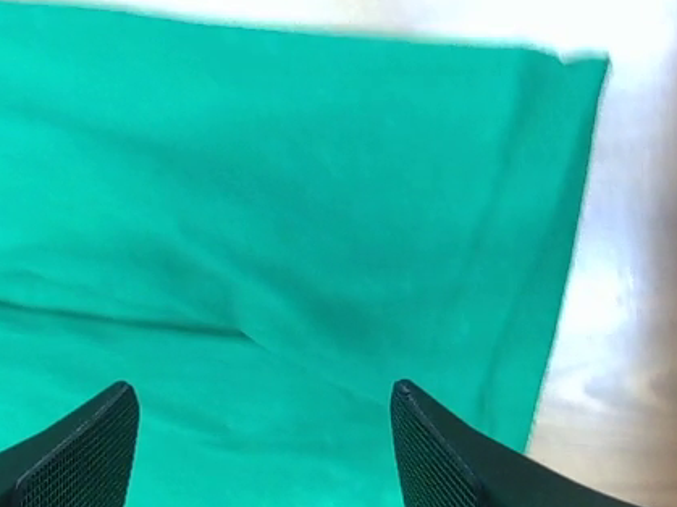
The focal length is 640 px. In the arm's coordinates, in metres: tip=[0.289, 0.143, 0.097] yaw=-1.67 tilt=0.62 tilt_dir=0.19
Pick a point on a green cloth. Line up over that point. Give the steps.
Green cloth: pixel (31, 204)
Spot straight below the gripper: (315, 301)
Offset right in the picture ≈ -0.108 m
Offset up in the picture ≈ 0.033 m
Picture right, in the arm's axes = (cos(yaw), sin(yaw)) = (cos(-1.67), sin(-1.67)) = (-0.099, -0.995)
Picture up, in the arm's axes = (-sin(yaw), cos(yaw)) = (0.995, -0.099)
Move = offset right × picture right + offset up × picture up = -0.108 × (-0.099, -0.995) + 0.033 × (0.995, -0.099) = (0.044, 0.104) m
Target = tip + move = (0.289, 0.143) + (0.044, 0.104) = (0.333, 0.247) m
Length of the move = √(0.044² + 0.104²) = 0.113 m
Lined up before moving (within 0.02 m)? 0.113 ≥ 0.02, so no
